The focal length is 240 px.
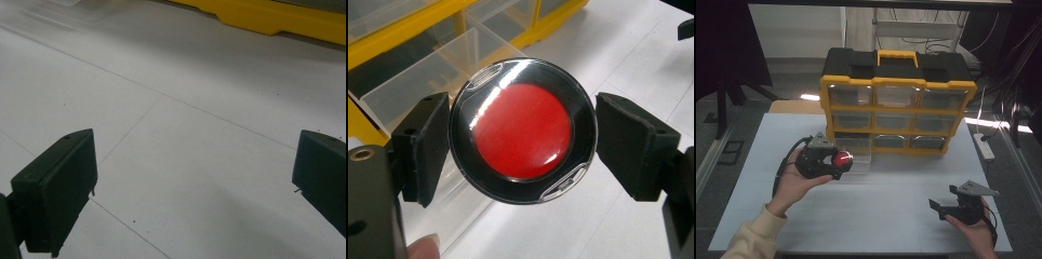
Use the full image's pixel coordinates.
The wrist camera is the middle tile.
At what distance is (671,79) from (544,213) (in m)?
0.28

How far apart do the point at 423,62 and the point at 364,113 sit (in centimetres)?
6.4

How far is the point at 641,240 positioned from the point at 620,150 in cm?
18.7

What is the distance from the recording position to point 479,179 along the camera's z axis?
8.5 cm

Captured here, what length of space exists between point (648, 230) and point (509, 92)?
0.743ft

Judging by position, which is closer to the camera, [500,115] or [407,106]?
[500,115]

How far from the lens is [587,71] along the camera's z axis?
338mm

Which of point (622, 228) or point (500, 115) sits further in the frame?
point (622, 228)

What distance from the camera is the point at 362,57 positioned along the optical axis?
0.525 feet

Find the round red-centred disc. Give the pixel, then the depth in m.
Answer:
(522, 131), 0.090 m

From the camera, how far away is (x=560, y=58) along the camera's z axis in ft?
1.13

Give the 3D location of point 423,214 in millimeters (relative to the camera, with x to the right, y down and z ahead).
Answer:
(-94, 81, 218)

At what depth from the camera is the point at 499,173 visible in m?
0.09

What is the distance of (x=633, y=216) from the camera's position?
24.3 centimetres

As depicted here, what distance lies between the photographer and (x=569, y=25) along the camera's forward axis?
385 millimetres

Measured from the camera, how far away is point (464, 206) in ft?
0.74

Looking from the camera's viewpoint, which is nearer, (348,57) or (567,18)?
(348,57)

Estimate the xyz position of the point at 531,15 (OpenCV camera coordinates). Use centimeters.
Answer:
(1.3, -14.9, 30.8)
